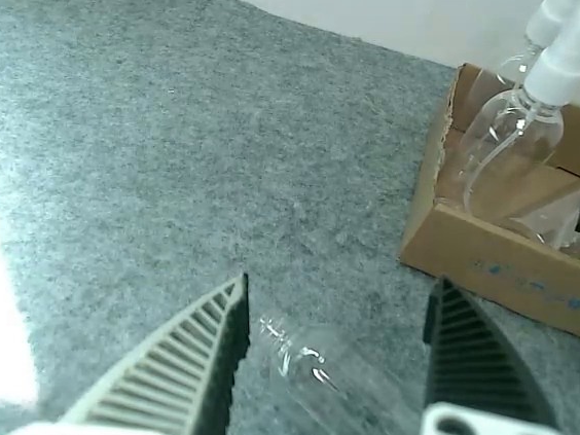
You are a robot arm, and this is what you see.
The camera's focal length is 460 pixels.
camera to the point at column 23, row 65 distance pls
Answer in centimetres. 35.8 centimetres.
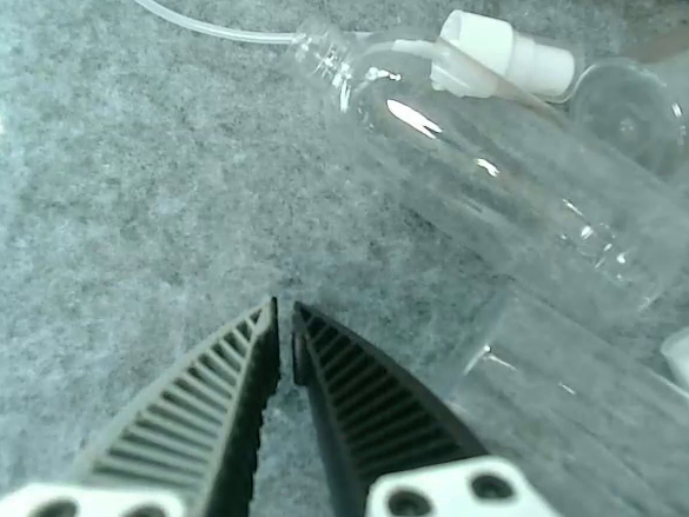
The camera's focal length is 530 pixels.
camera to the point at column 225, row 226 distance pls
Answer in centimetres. 15.8 centimetres.
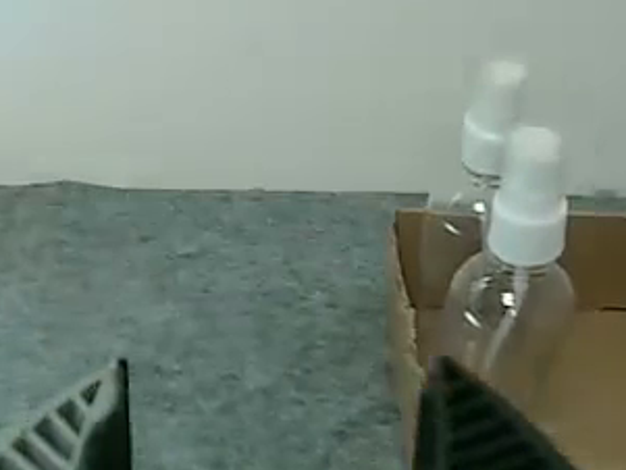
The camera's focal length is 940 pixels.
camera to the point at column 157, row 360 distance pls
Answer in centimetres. 47.1 centimetres.
